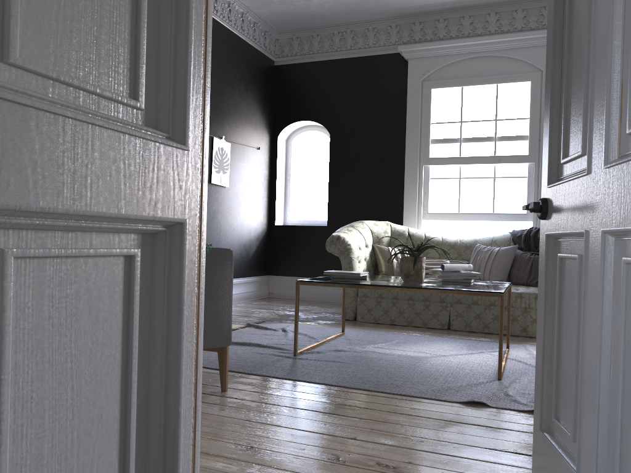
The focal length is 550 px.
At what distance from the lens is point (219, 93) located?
679cm

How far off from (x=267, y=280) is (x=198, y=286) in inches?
269

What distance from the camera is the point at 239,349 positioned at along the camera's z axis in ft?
13.7

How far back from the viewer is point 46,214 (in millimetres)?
896

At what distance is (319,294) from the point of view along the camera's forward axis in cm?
783

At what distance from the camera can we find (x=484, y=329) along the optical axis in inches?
212

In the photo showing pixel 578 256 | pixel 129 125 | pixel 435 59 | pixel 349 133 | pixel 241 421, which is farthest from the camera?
pixel 349 133

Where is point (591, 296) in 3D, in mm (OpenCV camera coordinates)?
(749, 134, 1484)

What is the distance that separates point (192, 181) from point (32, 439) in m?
0.62

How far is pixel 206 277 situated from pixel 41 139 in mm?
2081

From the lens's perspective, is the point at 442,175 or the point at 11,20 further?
the point at 442,175

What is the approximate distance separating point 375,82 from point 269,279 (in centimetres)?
320

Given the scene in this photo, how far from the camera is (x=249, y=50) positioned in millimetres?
7454

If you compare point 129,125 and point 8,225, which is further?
point 129,125

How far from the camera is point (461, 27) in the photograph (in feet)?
23.3

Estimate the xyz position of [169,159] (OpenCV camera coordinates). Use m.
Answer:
(-0.32, -0.19, 1.18)

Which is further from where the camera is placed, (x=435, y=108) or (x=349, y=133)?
(x=349, y=133)

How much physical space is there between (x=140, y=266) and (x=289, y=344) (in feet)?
11.0

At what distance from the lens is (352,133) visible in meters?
7.69

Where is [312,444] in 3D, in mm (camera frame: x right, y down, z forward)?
(-14, 825, 2279)

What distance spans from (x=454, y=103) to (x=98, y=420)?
678cm

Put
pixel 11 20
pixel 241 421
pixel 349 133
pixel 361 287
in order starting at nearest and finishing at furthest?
pixel 11 20
pixel 241 421
pixel 361 287
pixel 349 133

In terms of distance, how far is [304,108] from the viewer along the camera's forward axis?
796 centimetres
